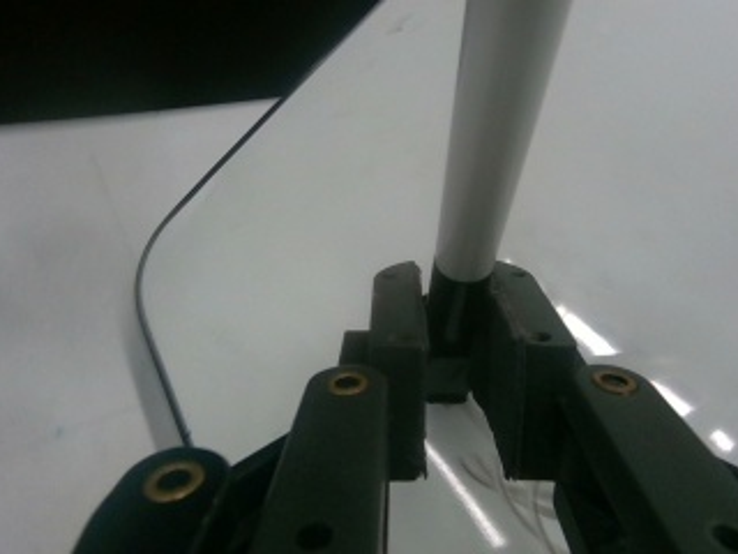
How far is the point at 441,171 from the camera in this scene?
14.5 centimetres

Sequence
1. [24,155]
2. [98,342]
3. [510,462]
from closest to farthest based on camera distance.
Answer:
[510,462]
[98,342]
[24,155]

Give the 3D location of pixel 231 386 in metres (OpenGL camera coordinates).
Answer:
(-0.040, -0.032, -0.151)

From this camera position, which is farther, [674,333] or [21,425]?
[21,425]

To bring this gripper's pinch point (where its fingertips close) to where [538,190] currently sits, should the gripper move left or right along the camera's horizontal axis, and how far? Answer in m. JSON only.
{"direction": "right", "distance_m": 0.027}

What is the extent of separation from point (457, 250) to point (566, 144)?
6.5 centimetres

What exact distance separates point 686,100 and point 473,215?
0.261 ft

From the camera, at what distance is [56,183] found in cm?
29.4

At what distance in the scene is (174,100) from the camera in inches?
14.95

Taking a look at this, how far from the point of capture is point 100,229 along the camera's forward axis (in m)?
0.268

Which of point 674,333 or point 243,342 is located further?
point 243,342

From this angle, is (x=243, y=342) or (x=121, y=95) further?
(x=121, y=95)

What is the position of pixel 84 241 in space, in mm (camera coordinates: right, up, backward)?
(-142, 18, -261)

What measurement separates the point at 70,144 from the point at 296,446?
0.335 metres

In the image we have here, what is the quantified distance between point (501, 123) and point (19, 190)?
0.304m

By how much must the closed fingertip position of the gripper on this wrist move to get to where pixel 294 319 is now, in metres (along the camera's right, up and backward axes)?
(-0.039, -0.006, -0.038)

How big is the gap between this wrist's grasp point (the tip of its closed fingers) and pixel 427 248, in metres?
0.027

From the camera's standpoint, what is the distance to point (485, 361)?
9.1cm

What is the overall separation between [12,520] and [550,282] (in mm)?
173

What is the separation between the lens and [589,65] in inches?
5.27

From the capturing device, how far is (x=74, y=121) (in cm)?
34.8

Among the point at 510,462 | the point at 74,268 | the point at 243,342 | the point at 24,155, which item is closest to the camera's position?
the point at 510,462

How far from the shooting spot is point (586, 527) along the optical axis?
0.212ft

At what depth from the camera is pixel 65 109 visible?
353mm

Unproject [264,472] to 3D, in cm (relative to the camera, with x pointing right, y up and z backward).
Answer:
(-1.4, -2.6, -6.7)

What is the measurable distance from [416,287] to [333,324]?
0.167 feet

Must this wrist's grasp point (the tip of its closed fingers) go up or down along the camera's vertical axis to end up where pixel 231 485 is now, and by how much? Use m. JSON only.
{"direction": "down", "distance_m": 0.018}
